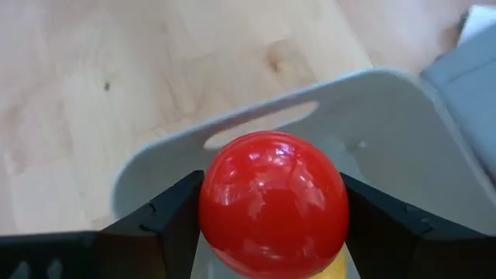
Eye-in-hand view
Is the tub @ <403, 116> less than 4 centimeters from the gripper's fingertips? no
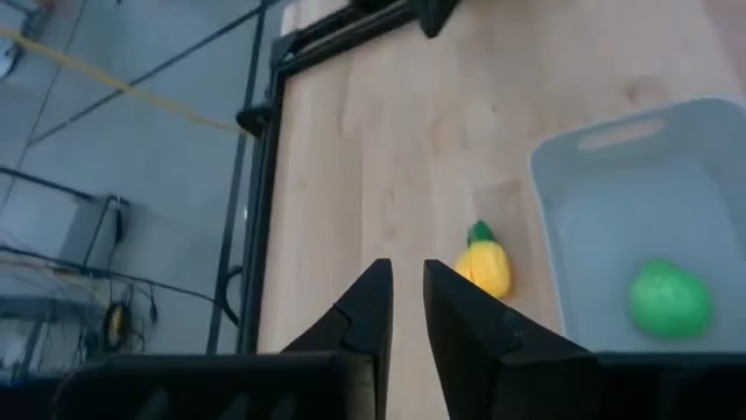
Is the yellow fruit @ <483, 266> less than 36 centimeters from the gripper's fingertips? yes
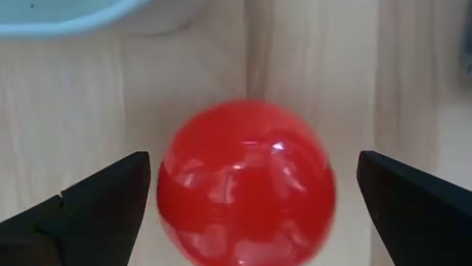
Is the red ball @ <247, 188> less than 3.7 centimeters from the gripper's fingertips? yes
